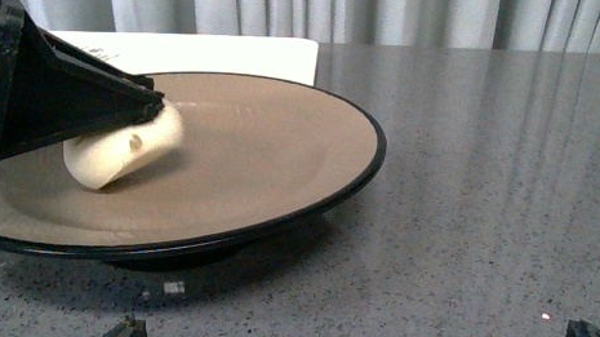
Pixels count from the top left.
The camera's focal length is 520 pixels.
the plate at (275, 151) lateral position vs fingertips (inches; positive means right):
-1.0
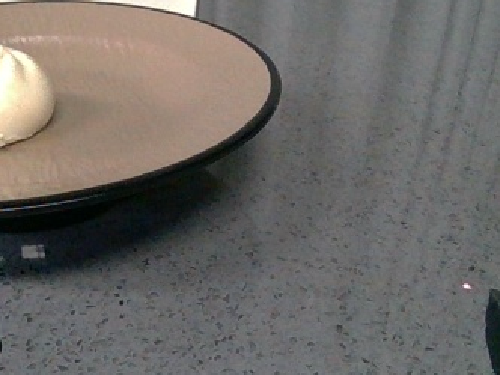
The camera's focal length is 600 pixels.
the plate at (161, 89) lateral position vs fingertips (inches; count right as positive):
-0.7
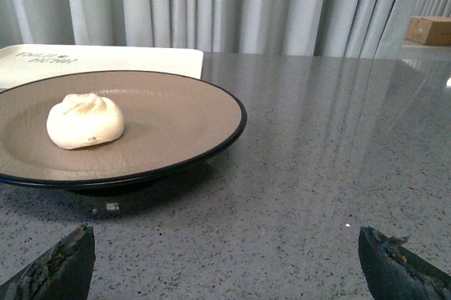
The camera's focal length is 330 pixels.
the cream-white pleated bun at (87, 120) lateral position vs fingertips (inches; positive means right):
-3.4
